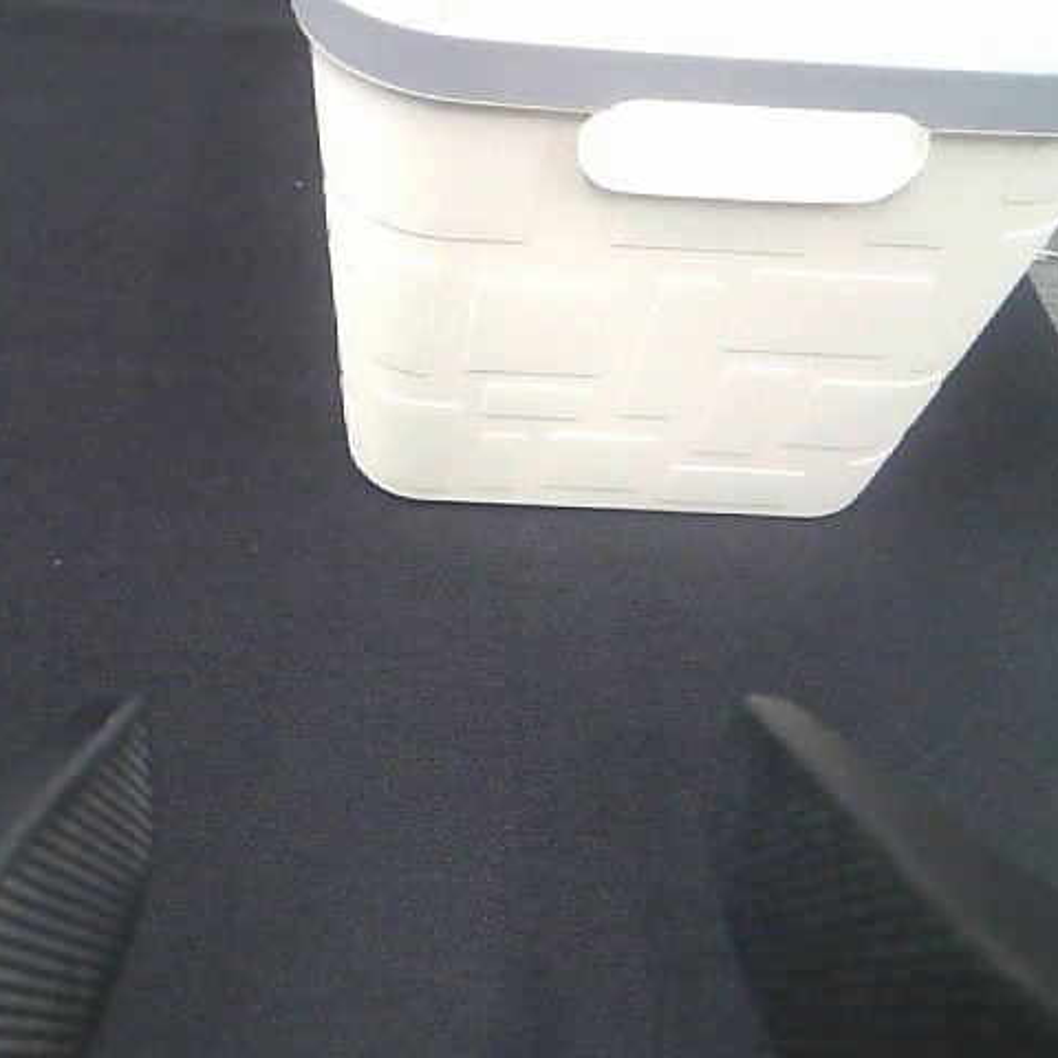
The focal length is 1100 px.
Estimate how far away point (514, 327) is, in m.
0.35
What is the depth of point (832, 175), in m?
0.29
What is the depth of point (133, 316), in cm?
50.3
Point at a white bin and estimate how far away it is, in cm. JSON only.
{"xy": [677, 287], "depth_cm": 33.5}
